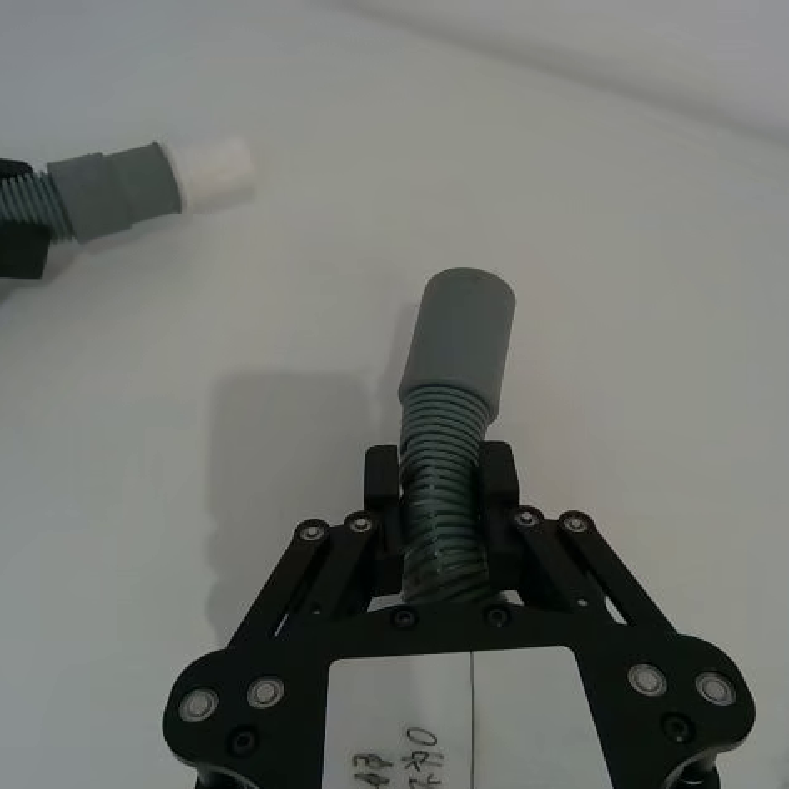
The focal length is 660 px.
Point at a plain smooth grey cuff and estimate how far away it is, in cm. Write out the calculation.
Position in the image: (461, 331)
Edge pixels: (415, 330), (505, 352)
Span in pixels = sqrt((505 - 415)^2 + (352 - 330)^2) = 93 px
Actual span ≈ 2.5 cm
Depth = focal length * actual span / span in pixels = 660 * 2.5 / 93 = 17.7 cm
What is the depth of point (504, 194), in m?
0.24
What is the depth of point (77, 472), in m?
0.18
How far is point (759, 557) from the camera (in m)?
0.18
